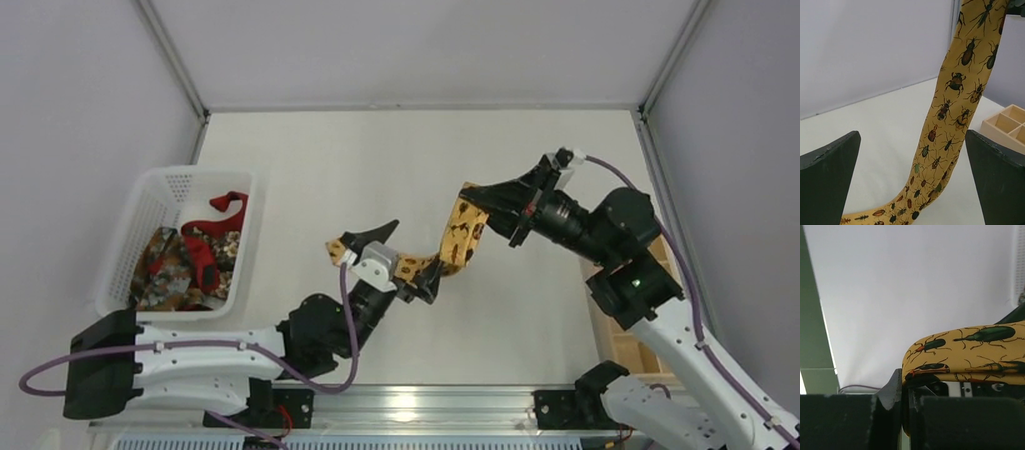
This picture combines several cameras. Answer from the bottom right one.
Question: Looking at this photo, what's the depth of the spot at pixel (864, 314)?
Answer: 79.9 cm.

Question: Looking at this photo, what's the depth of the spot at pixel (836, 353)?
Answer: 88.1 cm.

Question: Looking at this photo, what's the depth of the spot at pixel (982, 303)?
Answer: 73.3 cm.

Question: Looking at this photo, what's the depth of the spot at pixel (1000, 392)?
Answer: 23.2 cm.

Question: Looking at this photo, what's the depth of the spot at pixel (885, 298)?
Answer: 76.5 cm.

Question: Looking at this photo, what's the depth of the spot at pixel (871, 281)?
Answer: 75.0 cm.

